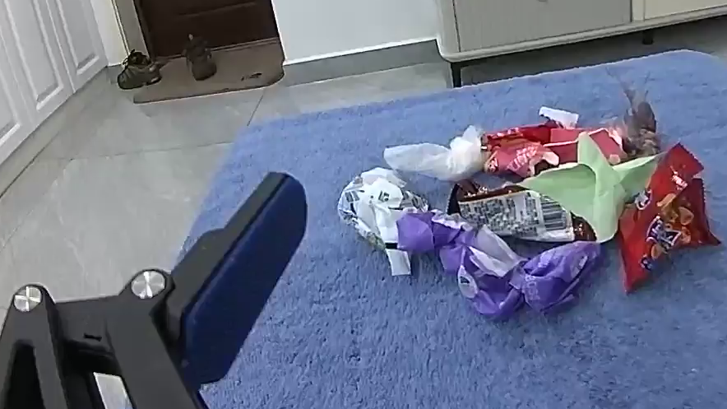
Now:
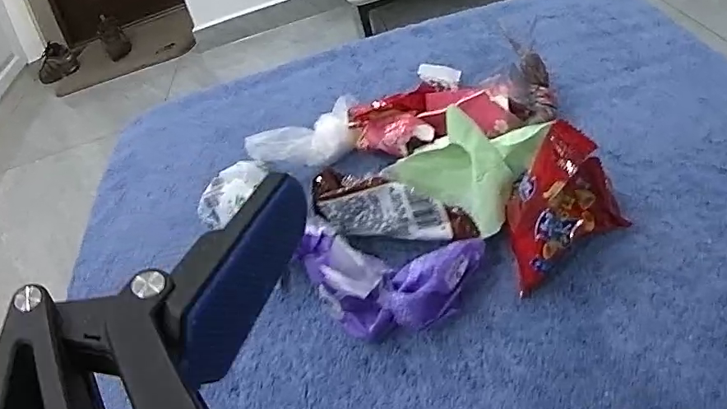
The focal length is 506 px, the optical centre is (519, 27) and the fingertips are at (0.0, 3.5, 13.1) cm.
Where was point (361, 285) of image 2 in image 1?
[501, 265]
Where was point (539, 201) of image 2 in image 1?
[653, 209]
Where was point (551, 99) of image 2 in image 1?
[656, 141]
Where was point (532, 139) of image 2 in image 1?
[645, 166]
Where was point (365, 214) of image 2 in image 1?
[499, 216]
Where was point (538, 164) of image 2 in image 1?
[655, 178]
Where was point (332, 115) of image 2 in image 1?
[464, 139]
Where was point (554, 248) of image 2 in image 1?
[659, 252]
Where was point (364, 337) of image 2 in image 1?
[491, 315]
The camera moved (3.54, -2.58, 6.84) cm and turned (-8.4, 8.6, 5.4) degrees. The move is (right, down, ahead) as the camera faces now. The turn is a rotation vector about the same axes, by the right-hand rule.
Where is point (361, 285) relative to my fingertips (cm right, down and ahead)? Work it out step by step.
Match in image 1: (501, 265)
Lens distortion: too large to triangulate
Depth by eye ~ 21.0 cm
Right of the camera ~ -7.5 cm
Down from the camera ~ 12.3 cm
From the fingertips = (right, down, depth) - fingertips = (-7.5, 12.3, 21.0) - (0.0, 3.5, 13.1) = (-7.5, 8.8, 7.9) cm
Between the fingers? no
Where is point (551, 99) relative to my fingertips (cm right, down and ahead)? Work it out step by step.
Match in image 1: (656, 141)
Lens distortion: too large to triangulate
Depth by eye ~ 36.3 cm
Right of the camera = (x - centre x) * depth / focal length = (551 - 519) * 36.3 / 506 = 2.3 cm
Down from the camera = (y - centre y) * depth / focal length = (99 - 27) * 36.3 / 506 = 5.2 cm
From the fingertips = (right, down, depth) - fingertips = (2.3, 5.2, 36.3) - (0.0, 3.5, 13.1) = (2.3, 1.7, 23.2) cm
Between the fingers? no
